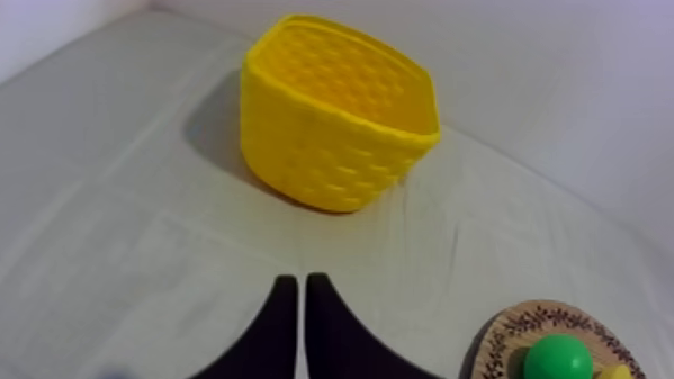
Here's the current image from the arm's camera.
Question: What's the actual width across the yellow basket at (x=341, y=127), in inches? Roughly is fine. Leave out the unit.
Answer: 7

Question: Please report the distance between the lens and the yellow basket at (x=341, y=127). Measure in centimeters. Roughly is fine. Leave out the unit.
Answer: 36

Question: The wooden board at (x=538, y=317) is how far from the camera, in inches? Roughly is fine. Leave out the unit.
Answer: 16

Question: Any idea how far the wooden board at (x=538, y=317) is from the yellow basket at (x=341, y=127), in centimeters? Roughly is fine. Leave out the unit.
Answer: 30

